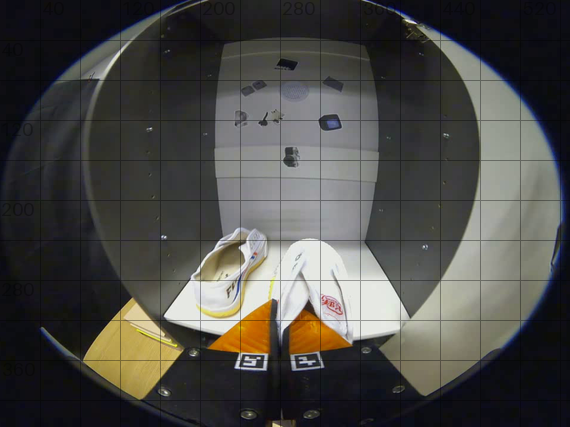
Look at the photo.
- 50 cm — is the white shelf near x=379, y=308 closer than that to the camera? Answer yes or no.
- yes
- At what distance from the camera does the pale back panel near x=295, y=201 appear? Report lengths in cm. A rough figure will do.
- Roughly 43 cm.
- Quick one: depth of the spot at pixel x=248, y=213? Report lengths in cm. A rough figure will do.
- The camera is 45 cm from the spot at pixel x=248, y=213.
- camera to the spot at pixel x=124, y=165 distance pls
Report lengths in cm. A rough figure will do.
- It's roughly 15 cm from the lens.
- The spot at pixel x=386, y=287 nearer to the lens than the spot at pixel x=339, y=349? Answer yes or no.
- no
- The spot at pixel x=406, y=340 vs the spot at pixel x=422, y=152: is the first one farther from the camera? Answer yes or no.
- no
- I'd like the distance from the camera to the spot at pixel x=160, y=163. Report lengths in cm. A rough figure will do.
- Roughly 22 cm.
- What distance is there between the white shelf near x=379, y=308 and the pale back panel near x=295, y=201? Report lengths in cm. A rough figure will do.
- roughly 30 cm
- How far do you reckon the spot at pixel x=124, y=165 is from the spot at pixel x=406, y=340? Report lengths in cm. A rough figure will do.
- Just about 41 cm.
